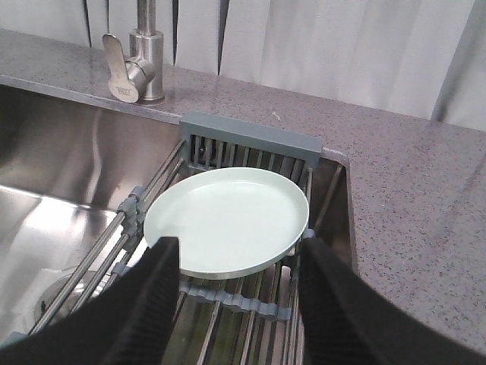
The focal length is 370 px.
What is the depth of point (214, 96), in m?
0.594
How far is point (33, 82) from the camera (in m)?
0.542
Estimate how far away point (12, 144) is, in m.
0.584
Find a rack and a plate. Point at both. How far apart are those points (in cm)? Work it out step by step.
Rack: at (250, 140), depth ≈ 50.1 cm
Plate: at (228, 220), depth ≈ 43.8 cm
Offset across the image ≈ 10.3 cm
Depth offset = 50.1 − 43.8 = 6.3 cm
Total distance = √(offset across the image² + depth offset²) = √(10.3² + 6.3²) = 12.1 cm
